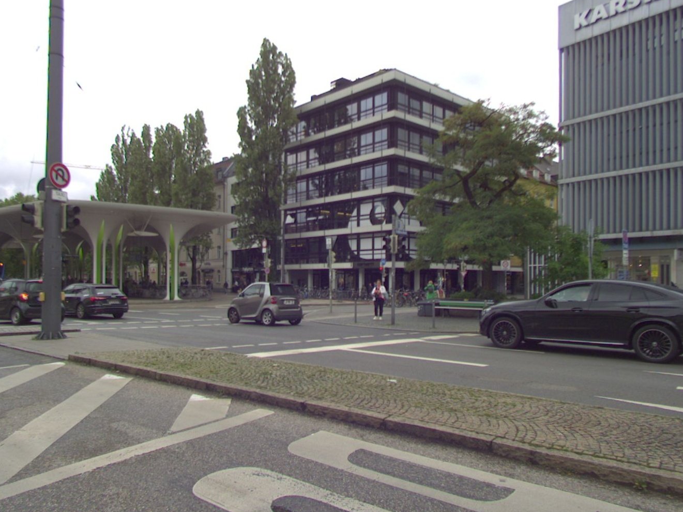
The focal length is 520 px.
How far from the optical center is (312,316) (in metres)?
18.2

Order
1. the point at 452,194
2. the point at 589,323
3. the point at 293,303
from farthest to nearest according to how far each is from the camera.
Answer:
1. the point at 452,194
2. the point at 293,303
3. the point at 589,323

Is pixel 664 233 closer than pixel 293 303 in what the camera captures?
No

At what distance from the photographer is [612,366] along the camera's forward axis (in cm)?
957

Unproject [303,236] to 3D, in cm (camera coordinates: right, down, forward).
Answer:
(-448, -220, 5928)

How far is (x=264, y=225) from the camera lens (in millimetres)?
55436

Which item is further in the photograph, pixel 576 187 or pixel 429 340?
pixel 576 187

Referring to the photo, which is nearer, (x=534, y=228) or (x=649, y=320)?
(x=649, y=320)

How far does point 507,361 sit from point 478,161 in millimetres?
12240

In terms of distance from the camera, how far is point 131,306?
1990 cm

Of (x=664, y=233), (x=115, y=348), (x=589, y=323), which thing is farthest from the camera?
(x=664, y=233)

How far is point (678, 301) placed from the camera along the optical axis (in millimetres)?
10118

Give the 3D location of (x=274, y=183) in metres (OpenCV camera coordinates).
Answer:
(-7.32, -7.63, 55.39)

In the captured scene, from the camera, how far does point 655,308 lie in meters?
10.4

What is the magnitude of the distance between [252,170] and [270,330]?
41538mm

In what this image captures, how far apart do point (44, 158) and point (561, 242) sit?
20356 mm

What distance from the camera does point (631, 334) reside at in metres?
10.5

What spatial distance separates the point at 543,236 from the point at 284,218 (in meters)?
45.0

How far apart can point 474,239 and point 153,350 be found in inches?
531

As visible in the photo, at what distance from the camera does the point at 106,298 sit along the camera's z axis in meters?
19.2

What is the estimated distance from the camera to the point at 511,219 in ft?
67.6

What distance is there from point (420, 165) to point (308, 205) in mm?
13065

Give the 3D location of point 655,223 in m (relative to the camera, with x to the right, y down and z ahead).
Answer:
(19.45, -1.91, 33.82)
